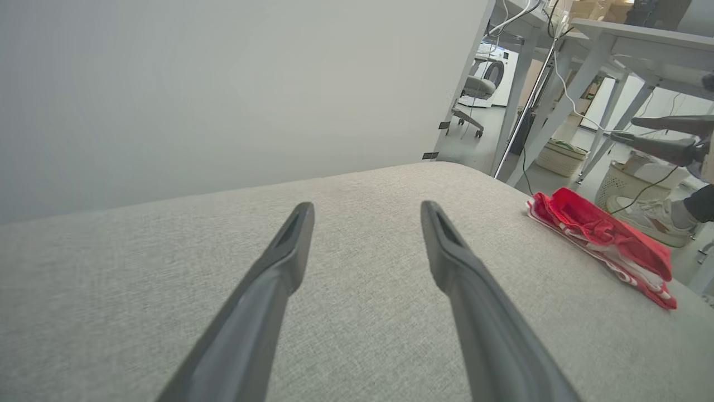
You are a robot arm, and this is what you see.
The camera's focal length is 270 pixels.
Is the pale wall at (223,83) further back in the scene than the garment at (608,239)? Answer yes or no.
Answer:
Yes.
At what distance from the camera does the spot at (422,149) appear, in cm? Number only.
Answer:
77.2
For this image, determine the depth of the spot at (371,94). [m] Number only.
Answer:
0.586
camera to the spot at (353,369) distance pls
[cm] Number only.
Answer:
15.8
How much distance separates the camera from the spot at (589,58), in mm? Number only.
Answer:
889
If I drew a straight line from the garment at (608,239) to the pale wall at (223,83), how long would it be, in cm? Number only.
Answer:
58.5
